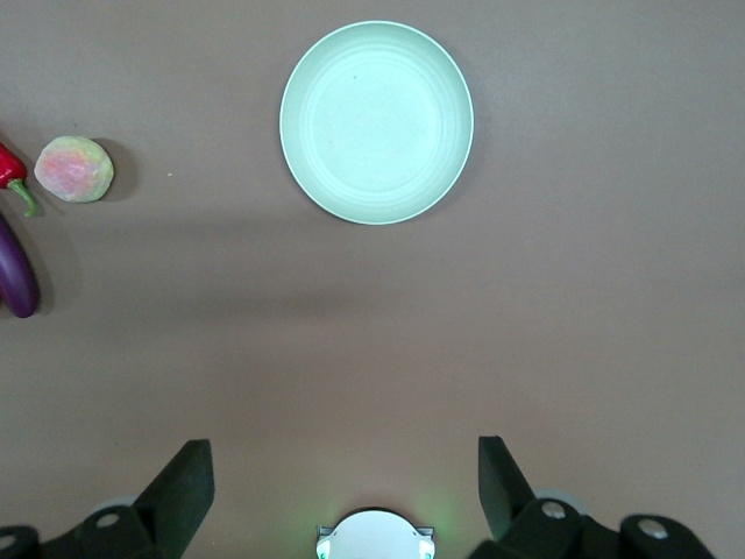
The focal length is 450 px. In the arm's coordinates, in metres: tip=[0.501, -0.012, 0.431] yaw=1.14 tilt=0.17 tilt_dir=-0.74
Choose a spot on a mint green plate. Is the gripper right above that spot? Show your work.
Mint green plate: pixel (376, 115)
Where the gripper would land: (380, 238)
Offset right in the image ≈ -0.003 m
Offset up in the image ≈ 0.146 m
Image right, in the arm's axes = (cos(yaw), sin(yaw)) = (cos(1.14), sin(1.14)) = (0.418, 0.909)
Image up, in the arm's axes = (-sin(yaw), cos(yaw)) = (-0.909, 0.418)
Move = offset right * image right + offset up * image up = -0.003 * (0.418, 0.909) + 0.146 * (-0.909, 0.418) = (-0.134, 0.058) m
New position = tip + move = (0.501, -0.012) + (-0.134, 0.058) = (0.367, 0.046) m
Distance to move = sqrt((-0.134)^2 + 0.058^2) = 0.146 m
Lined up (within 0.02 m)? 0.146 >= 0.02, so no
